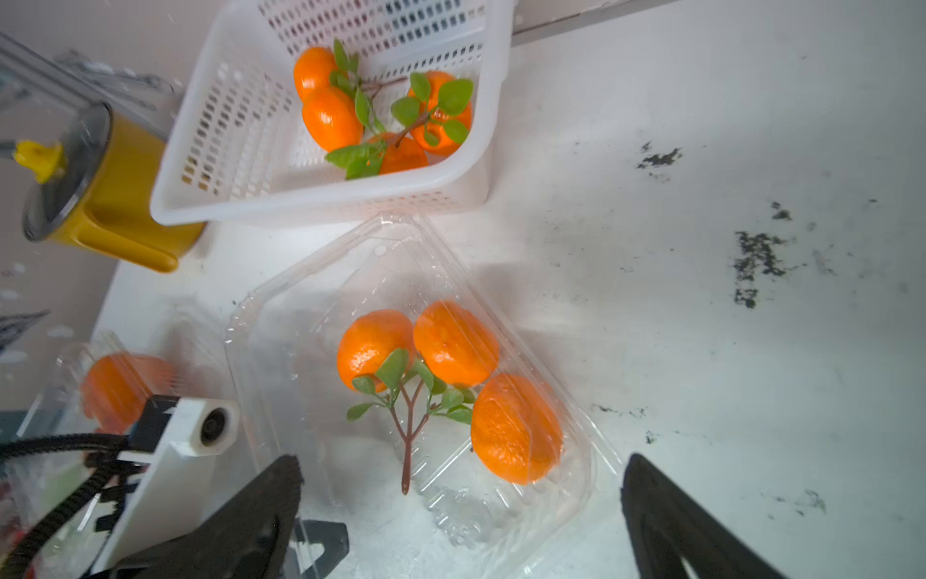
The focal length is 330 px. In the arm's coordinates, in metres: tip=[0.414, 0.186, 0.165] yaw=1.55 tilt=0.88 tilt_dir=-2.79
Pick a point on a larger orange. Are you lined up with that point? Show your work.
Larger orange: at (516, 433)
Where the gripper would land if it went straight down: (535, 442)
Error right in the picture ~ -0.010 m
Error up in the picture ~ 0.005 m
Picture right, in the arm's axes = (cos(yaw), sin(yaw)) = (cos(1.55), sin(1.55)) = (0.021, 1.000)
Picture up, in the arm's axes = (-sin(yaw), cos(yaw)) = (-1.000, 0.021)
Move = error right * picture right + error up * picture up = -0.010 * (0.021, 1.000) + 0.005 * (-1.000, 0.021) = (-0.005, -0.010) m
New position = tip + move = (0.414, 0.186) + (-0.005, -0.010) = (0.409, 0.176) m
Distance to move = sqrt((-0.005)**2 + (-0.010)**2) = 0.011 m
Lined up (within 0.02 m)? 0.011 < 0.02, so yes
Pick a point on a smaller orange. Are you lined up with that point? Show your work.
Smaller orange: at (313, 69)
Where the gripper would land if it went straight down: (535, 442)
Error right in the picture ~ -0.201 m
Error up in the picture ~ 0.329 m
Picture right, in the arm's axes = (cos(yaw), sin(yaw)) = (cos(1.55), sin(1.55)) = (0.021, 1.000)
Picture up, in the arm's axes = (-sin(yaw), cos(yaw)) = (-1.000, 0.021)
Move = error right * picture right + error up * picture up = -0.201 * (0.021, 1.000) + 0.329 * (-1.000, 0.021) = (-0.333, -0.194) m
New position = tip + move = (0.414, 0.186) + (-0.333, -0.194) = (0.081, -0.008) m
Distance to move = sqrt((-0.333)**2 + (-0.194)**2) = 0.385 m
Lined up (within 0.02 m)? 0.385 >= 0.02, so no
